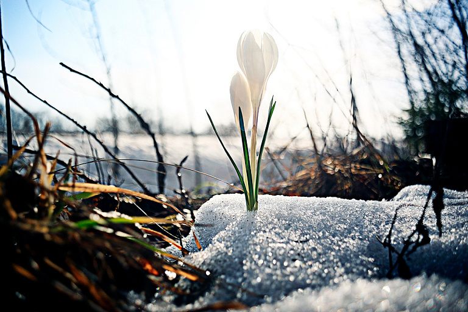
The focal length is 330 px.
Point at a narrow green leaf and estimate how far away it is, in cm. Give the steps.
Location: (263, 146)
Opposite edges: (256, 201), (272, 96)
Apparent span = √((272 − 256)² + (201 − 96)²) = 106 px
True span ≈ 6.7 cm
Depth = focal length × true span ÷ apparent span = 330 × 6.7 ÷ 106 = 20.9 cm
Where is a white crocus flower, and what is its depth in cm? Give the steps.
Location: (256, 73)
Opposite edges: (254, 179), (256, 29)
Apparent span = √((256 − 254)² + (179 − 29)²) = 150 px
True span ≈ 8.8 cm
Depth = focal length × true span ÷ apparent span = 330 × 8.8 ÷ 150 = 19.4 cm
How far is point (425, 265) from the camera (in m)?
0.149
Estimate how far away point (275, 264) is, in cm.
14.0
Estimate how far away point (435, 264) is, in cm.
14.9
